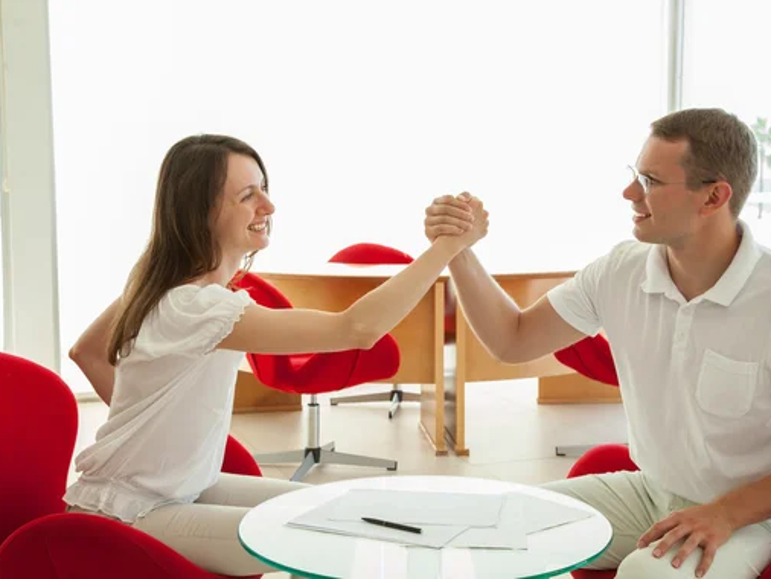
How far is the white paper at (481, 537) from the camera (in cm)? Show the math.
Edges: (446, 545), (527, 545)
Actual size ≈ 13.5 cm
Apparent size = 527 - 446 = 81 px
Focal length ≈ 1030 px
Depth = focal length · actual size / apparent size = 1030 · 13.5 / 81 = 171.7 cm
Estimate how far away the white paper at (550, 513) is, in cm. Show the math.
Edges: (509, 494), (589, 516)
Actual size ≈ 15.4 cm
Apparent size = √((589 - 509)² + (516 - 494)²) = 83 px
Depth = focal length · actual size / apparent size = 1030 · 15.4 / 83 = 191.1 cm
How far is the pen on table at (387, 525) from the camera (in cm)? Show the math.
Edges: (361, 518), (421, 531)
Actual size ≈ 10.7 cm
Apparent size = √((421 - 361)² + (531 - 518)²) = 61 px
Depth = focal length · actual size / apparent size = 1030 · 10.7 / 61 = 180.7 cm
